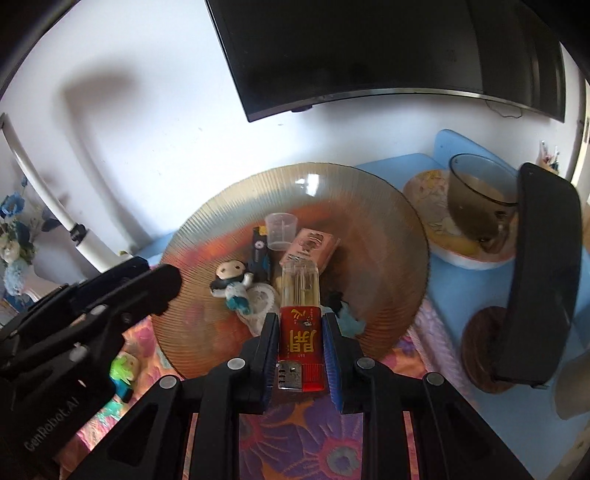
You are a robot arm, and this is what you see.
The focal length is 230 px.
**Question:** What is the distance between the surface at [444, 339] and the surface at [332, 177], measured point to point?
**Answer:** Around 22.0 cm, point to point.

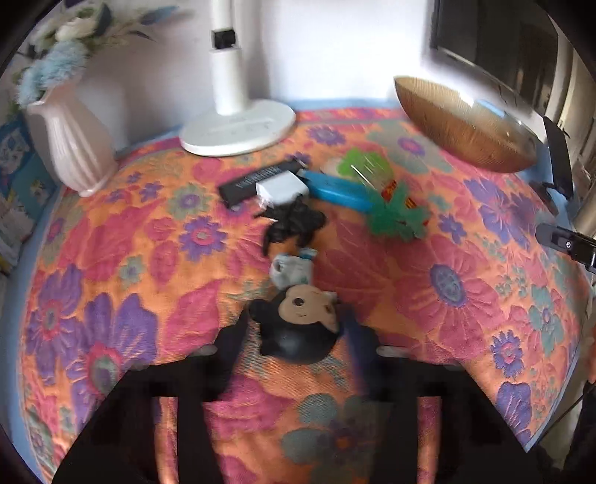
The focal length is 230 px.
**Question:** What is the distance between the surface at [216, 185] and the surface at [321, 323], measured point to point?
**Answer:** Around 16.6 cm, point to point.

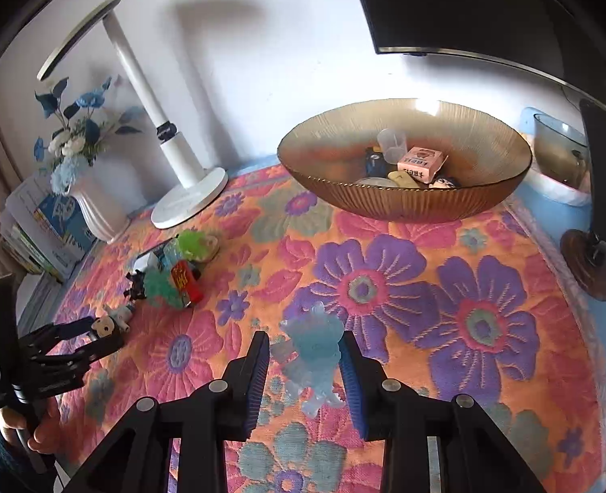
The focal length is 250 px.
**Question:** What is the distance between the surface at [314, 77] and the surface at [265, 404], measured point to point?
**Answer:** Around 46.4 cm, point to point.

